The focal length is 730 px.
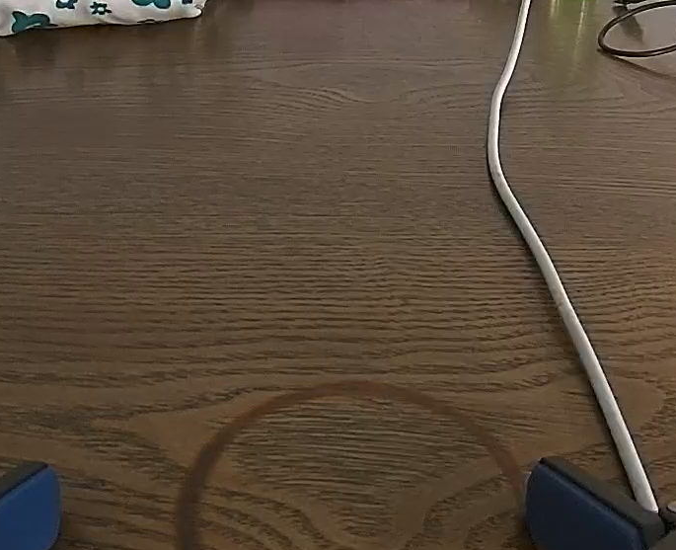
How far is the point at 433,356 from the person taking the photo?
199mm

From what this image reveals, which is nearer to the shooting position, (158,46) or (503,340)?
(503,340)

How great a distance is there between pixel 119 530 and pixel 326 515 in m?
0.046

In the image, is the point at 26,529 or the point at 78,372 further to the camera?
the point at 78,372

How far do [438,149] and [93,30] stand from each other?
0.244m

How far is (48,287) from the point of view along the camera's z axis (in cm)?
21.8

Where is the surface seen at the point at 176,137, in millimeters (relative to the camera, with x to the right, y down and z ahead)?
(-67, -57, 298)

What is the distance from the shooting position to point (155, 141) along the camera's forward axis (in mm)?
295

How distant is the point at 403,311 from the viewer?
213mm

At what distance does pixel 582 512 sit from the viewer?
0.109 m

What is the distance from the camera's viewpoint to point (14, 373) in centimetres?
18.7

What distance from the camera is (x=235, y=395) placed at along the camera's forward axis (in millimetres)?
185

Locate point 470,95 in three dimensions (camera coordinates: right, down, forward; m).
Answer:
(0.063, -0.085, 0.339)

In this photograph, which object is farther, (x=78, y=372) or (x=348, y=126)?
(x=348, y=126)

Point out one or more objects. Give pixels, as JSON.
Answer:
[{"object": "faint ring stain", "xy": [355, 530]}]

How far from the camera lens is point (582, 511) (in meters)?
0.109

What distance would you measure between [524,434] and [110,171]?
185 mm

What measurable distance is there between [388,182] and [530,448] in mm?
128
